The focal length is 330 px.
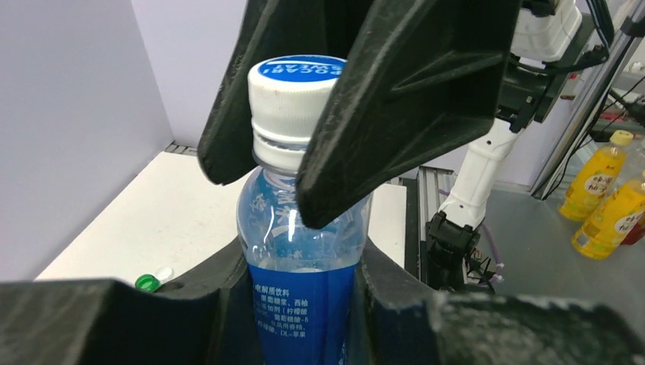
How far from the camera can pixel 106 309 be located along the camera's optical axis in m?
0.032

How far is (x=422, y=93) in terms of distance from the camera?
0.308 ft

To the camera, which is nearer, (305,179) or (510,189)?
(305,179)

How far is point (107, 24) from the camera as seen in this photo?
0.708m

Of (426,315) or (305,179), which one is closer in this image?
(426,315)

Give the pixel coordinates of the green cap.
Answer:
[147,284]

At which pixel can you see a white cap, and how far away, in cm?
(163, 272), 64.5 cm

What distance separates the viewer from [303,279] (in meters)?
0.083

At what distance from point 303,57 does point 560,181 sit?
93.2 centimetres

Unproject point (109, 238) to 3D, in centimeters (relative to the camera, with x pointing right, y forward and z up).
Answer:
(-45.9, 70.7, -11.2)

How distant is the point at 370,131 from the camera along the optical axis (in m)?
0.077

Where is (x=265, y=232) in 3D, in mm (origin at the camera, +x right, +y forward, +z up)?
(-15, 89, -12)

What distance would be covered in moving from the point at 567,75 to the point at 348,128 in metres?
0.444

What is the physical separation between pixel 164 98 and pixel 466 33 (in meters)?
0.980

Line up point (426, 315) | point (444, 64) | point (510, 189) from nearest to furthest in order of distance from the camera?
point (426, 315)
point (444, 64)
point (510, 189)

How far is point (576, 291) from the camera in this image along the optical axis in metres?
0.627

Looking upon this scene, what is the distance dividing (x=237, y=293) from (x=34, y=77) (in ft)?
2.426

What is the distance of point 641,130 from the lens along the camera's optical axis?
3.596 ft

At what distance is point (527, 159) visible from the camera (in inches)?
31.80

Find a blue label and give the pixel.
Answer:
(299, 305)
